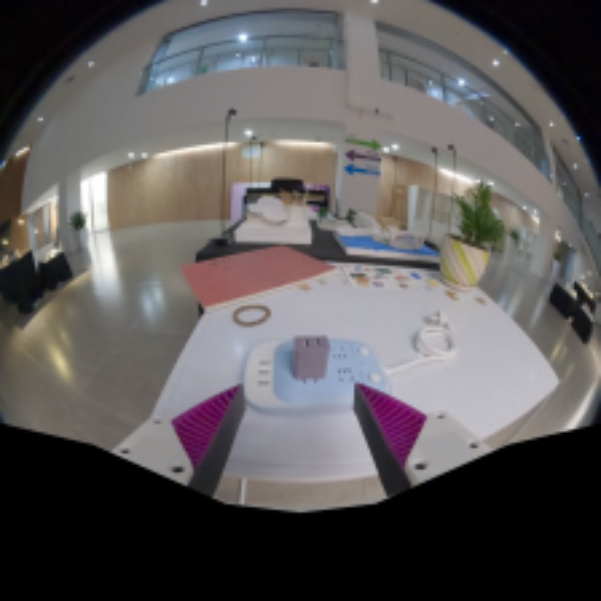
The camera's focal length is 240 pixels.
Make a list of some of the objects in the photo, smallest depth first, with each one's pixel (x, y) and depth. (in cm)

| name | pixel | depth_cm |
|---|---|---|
| blue white power strip | [269, 385] | 26.9 |
| red folder | [218, 283] | 54.3 |
| green potted plant | [465, 258] | 55.6 |
| striped plant pot | [462, 264] | 56.7 |
| blue book | [352, 245] | 92.0 |
| black chair | [288, 183] | 364.5 |

